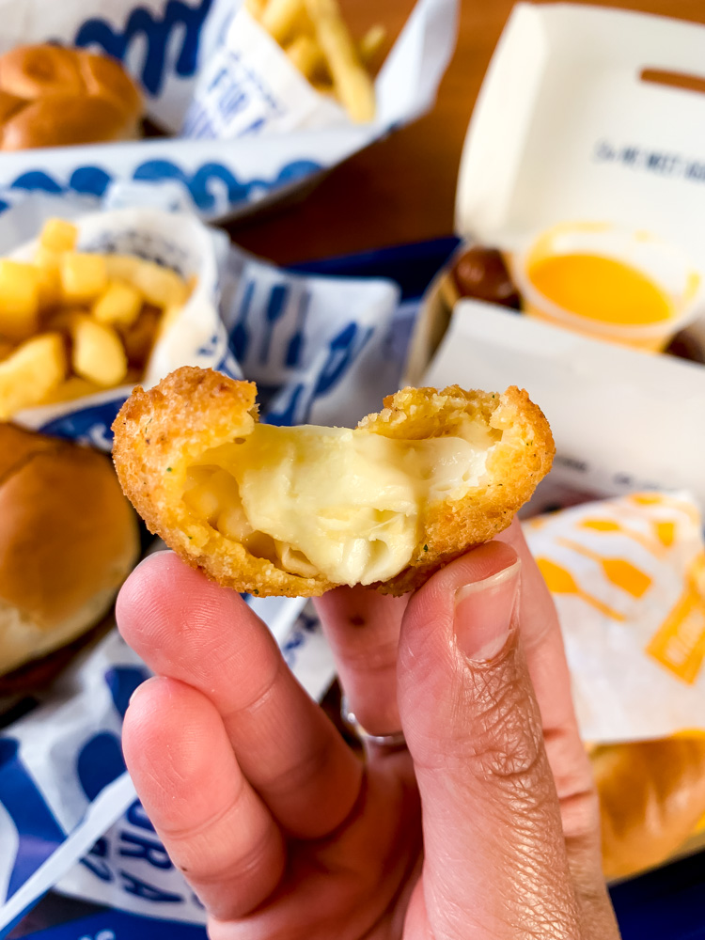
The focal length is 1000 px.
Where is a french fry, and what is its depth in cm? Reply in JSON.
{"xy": [148, 279], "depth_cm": 37.7}
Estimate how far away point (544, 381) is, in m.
0.36
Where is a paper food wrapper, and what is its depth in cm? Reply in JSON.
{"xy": [255, 89], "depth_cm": 46.7}
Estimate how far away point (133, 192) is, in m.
0.41
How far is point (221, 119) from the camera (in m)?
0.49
